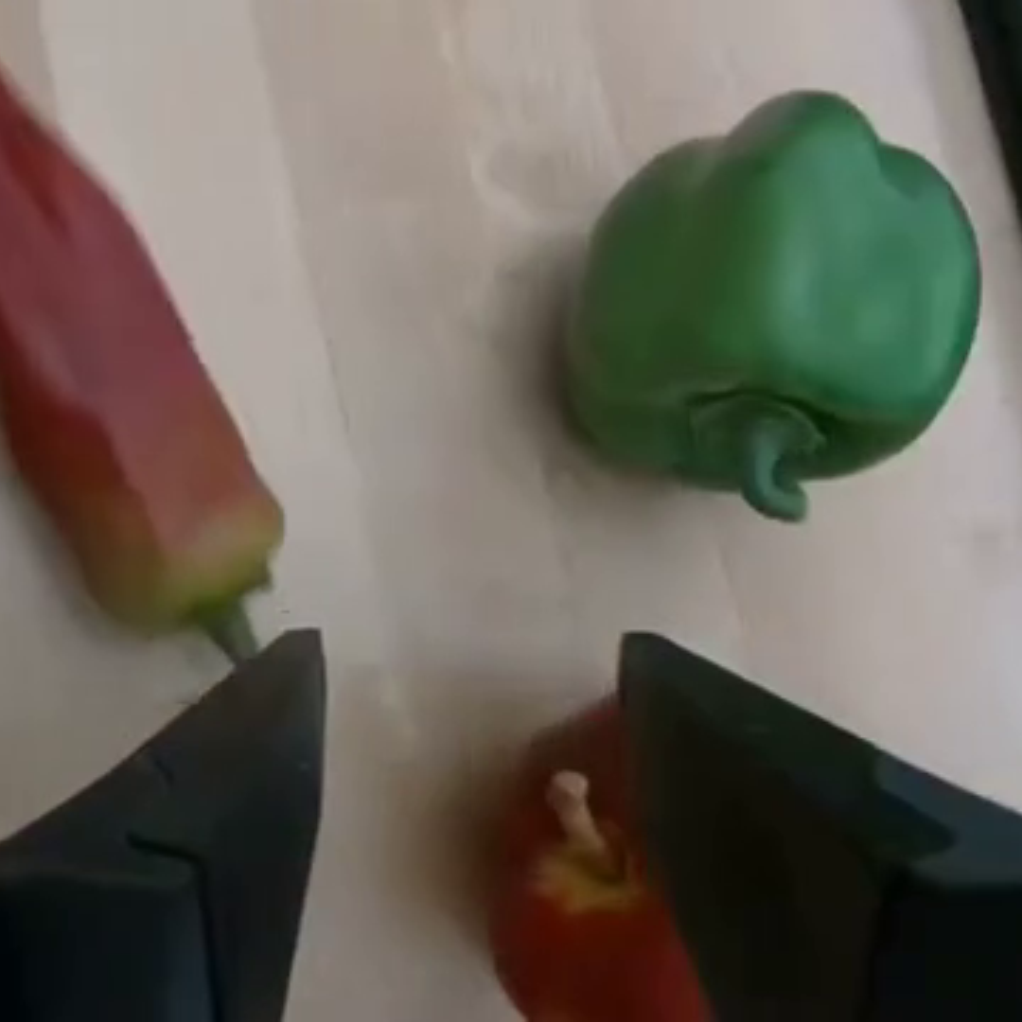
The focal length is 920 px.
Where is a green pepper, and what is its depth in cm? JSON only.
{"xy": [773, 325], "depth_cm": 16.9}
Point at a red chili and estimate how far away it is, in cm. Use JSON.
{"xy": [117, 427], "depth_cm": 15.1}
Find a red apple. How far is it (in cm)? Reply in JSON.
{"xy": [591, 960], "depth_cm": 15.4}
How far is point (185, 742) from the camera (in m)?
0.076
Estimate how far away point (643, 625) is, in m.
0.226
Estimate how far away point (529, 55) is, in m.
0.238
